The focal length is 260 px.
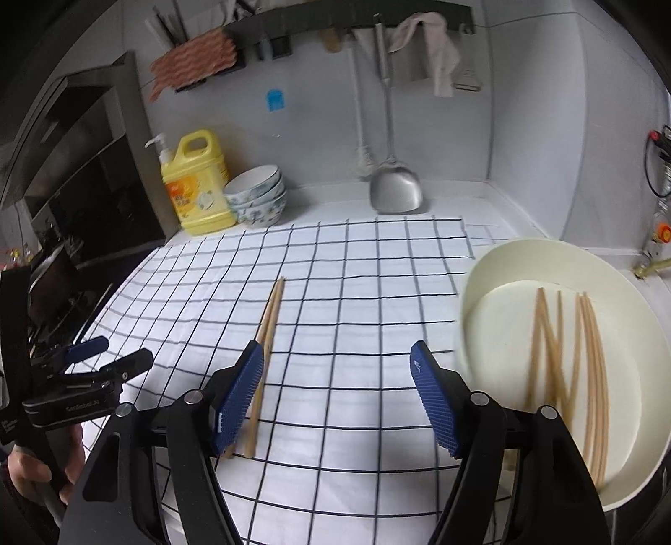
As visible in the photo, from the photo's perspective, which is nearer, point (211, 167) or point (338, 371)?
point (338, 371)

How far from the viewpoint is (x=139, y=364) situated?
149mm

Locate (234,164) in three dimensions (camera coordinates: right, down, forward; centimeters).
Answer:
(-22.0, -26.1, 47.9)

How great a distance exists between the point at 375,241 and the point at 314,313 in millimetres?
155

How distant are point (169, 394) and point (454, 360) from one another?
0.307m

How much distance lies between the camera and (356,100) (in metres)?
0.380

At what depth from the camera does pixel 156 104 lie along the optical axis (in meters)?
0.363

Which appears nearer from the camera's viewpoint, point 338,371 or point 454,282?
point 338,371

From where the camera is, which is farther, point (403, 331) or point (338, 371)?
point (403, 331)

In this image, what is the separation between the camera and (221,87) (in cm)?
36.2

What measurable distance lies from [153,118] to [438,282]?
2.220 ft

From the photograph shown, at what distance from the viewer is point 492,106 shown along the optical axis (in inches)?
13.94

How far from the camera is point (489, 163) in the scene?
0.440 meters

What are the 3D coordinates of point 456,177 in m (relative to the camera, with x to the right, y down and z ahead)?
(0.256, -0.234, 0.475)

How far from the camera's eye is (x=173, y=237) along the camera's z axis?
535 mm

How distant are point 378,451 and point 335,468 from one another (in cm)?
3.7

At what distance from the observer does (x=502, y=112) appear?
0.335 meters

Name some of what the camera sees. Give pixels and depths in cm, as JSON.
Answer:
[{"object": "cream bowl", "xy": [503, 260], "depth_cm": 23.5}, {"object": "checked cloth", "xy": [357, 294], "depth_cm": 31.2}]
